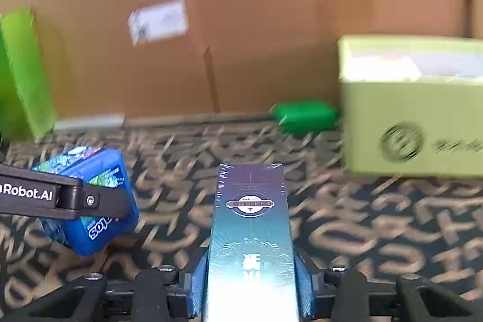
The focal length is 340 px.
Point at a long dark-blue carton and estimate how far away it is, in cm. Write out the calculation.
Pixel: (251, 251)
Endpoints: (207, 255), (294, 256)
Apparent size = √((294 - 207)² + (256 - 255)²) = 87 px
Physical size ≈ 2.9 cm
Distance from the camera = focal length · physical size / apparent size = 340 · 2.9 / 87 = 11.3 cm
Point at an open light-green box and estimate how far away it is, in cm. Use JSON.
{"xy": [467, 112], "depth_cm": 22.3}
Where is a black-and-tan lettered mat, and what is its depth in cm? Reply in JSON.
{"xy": [431, 251], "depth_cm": 19.3}
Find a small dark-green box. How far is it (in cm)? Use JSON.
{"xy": [304, 115], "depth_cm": 36.1}
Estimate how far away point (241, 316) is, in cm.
9.1
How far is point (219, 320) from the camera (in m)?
0.09
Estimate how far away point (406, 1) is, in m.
0.33
